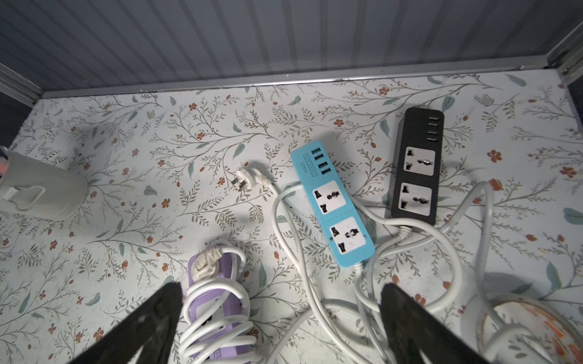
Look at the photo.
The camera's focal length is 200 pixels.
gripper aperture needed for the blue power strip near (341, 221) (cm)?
About 4.9 cm.
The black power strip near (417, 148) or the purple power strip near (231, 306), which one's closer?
The purple power strip.
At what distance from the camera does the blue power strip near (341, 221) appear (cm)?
About 25.8 cm.
